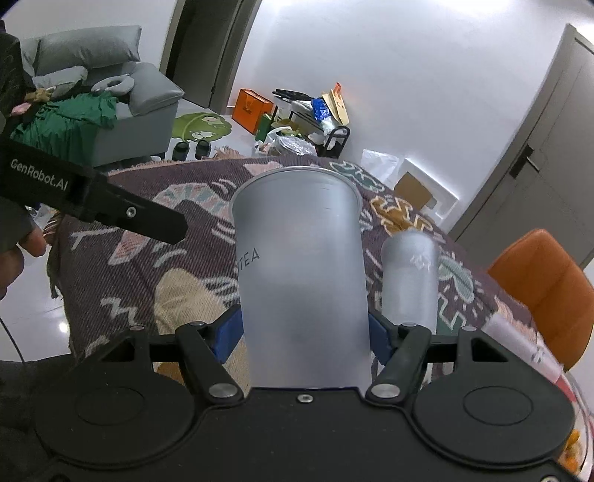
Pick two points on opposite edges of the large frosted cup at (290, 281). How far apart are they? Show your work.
True span ≈ 5.7 cm
Opposite edges: (238, 284), (365, 277)
Apparent span = √((365 − 238)² + (284 − 277)²) = 127 px
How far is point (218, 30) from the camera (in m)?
2.06
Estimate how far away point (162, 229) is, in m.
0.13
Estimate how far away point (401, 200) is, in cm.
60.2
